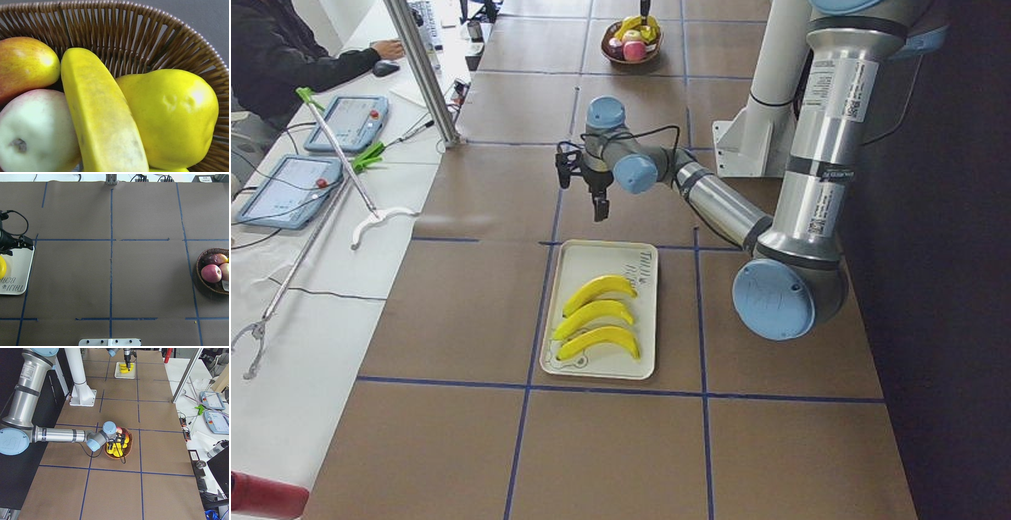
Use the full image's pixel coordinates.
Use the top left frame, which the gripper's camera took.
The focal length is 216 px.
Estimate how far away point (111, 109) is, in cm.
13.5
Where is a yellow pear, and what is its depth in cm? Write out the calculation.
Pixel: (166, 115)
Edges: (159, 70), (195, 163)
Size in the image = √((195 - 159)² + (163 - 70)²) = 100 px
Actual size ≈ 7.1 cm
Depth = focal length × actual size / size in the image = 216 × 7.1 / 100 = 15.3 cm
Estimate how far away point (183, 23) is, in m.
0.170
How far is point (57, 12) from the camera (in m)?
0.195
